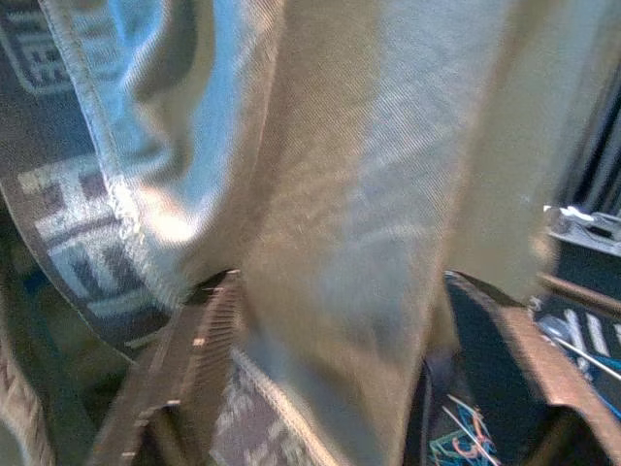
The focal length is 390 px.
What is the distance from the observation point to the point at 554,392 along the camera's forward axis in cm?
6.8

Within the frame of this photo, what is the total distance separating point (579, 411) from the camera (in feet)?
0.217

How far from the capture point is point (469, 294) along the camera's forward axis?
0.099m

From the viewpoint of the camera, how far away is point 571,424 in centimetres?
6.6
